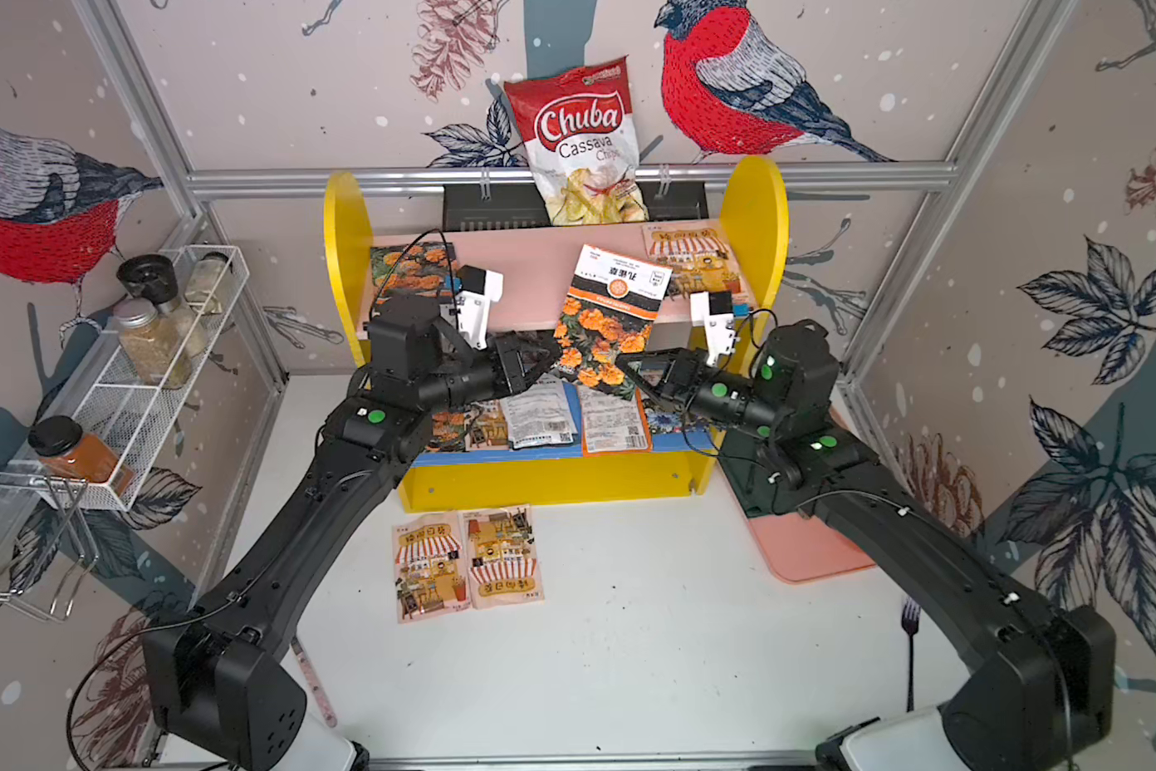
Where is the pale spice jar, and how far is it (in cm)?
(207, 291), 85.0 cm
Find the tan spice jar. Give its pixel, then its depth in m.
(150, 340), 0.725 m
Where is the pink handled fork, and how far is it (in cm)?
(329, 718), 81.3 cm
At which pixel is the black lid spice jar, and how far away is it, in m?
(153, 277), 0.744 m
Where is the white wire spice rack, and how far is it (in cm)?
(98, 449), 64.2 cm
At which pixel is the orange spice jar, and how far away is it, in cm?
(58, 443), 59.7 cm
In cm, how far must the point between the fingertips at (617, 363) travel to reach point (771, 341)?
18.5
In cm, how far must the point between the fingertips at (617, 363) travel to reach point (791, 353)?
20.4
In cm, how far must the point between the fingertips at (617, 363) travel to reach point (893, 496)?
31.4
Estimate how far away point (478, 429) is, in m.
0.94
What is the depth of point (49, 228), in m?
0.72
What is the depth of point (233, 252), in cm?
91.0
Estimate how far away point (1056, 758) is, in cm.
43.6
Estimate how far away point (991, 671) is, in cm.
42.1
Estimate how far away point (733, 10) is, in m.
0.81
